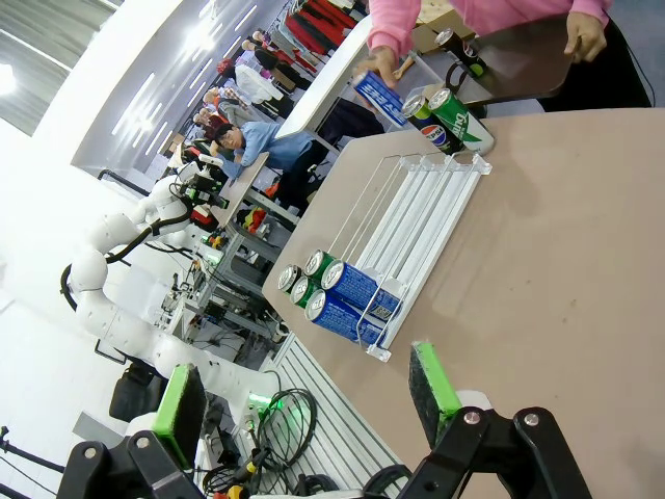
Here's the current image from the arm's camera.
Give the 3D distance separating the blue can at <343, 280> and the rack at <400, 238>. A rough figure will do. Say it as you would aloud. Two hundred ten millimetres
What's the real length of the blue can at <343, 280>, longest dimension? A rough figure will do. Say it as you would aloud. One hundred thirty-five millimetres
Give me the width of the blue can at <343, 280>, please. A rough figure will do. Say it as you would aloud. Fifty millimetres
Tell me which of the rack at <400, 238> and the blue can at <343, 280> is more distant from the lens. The rack
